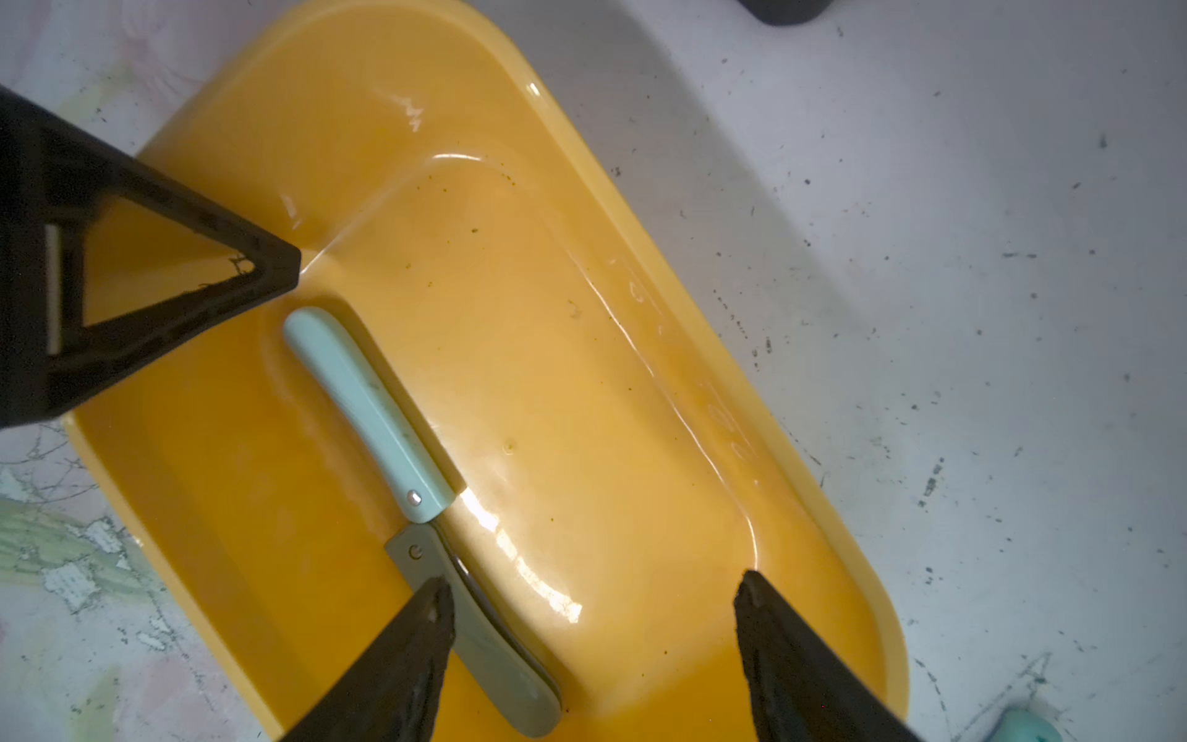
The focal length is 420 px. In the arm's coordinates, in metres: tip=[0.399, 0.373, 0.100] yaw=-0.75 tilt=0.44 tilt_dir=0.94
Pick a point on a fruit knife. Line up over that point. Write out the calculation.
Fruit knife: at (392, 436)
Where the gripper would land: (599, 491)
Gap right in the image ≈ -0.083 m
Gap up in the image ≈ 0.021 m
Image right, in the arm's axes = (cos(yaw), sin(yaw)) = (cos(-0.75), sin(-0.75)) = (0.732, -0.682)
Image up, in the arm's axes = (-sin(yaw), cos(yaw)) = (0.682, 0.732)
Move = gap right × image right + gap up × image up = -0.083 × (0.732, -0.682) + 0.021 × (0.682, 0.732) = (-0.046, 0.072) m
New position = tip + move = (0.399, 0.373) + (-0.046, 0.072) = (0.353, 0.445) m
Distance to move = √((-0.046)² + 0.072²) = 0.085 m
Lined up before the move (within 0.02 m)? 0.085 ≥ 0.02, so no
